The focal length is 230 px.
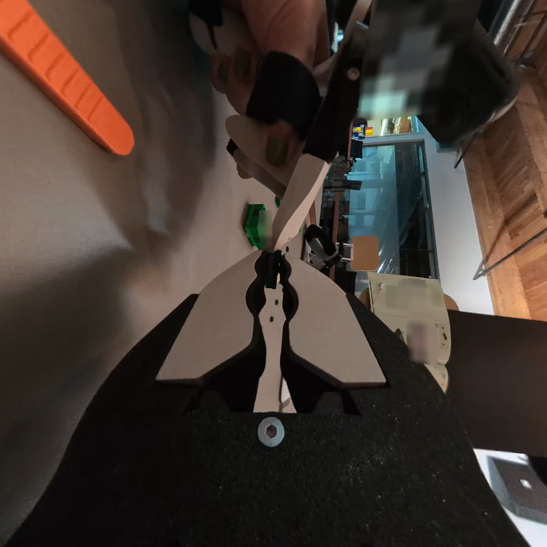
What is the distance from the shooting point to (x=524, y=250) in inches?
134.48

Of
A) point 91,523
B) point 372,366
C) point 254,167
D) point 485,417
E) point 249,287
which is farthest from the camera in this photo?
point 485,417

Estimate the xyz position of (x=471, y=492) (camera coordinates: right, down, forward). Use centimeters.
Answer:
(3.8, 4.3, 4.5)

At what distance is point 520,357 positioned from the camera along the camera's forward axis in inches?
20.13

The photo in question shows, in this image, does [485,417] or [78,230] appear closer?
[78,230]

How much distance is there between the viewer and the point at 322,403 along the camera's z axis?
58mm

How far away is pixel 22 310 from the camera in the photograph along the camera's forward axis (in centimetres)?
7.3

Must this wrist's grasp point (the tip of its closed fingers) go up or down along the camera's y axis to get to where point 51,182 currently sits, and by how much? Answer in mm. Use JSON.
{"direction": "up", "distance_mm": 21}

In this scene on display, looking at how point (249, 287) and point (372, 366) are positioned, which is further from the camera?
point (249, 287)

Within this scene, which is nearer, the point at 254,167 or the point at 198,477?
the point at 198,477

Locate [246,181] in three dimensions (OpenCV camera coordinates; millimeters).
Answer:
(-27, -94, 234)

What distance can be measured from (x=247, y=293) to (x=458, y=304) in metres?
4.561

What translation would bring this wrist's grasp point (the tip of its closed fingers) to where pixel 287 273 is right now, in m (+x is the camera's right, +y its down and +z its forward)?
(0.006, 0.010, -0.035)

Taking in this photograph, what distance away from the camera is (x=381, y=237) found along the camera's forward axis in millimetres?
4461

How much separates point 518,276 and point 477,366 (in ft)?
14.392

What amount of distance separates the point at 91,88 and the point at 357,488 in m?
0.139

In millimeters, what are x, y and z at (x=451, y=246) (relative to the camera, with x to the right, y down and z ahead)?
(3065, -465, 3960)

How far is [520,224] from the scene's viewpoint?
350.7 centimetres

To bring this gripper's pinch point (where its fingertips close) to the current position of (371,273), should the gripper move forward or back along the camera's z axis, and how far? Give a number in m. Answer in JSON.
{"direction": "forward", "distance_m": 0.400}

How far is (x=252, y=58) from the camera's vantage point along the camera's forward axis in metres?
0.124

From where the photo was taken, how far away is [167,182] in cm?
12.9

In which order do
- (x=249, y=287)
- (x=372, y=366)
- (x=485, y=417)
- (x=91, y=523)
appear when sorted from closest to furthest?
1. (x=91, y=523)
2. (x=372, y=366)
3. (x=249, y=287)
4. (x=485, y=417)

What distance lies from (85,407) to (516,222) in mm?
5290

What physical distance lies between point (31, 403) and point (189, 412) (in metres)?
0.062

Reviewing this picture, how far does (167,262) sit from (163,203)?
33mm

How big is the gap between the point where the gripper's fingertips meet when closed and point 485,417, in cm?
64.9

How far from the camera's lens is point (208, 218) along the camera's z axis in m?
0.171
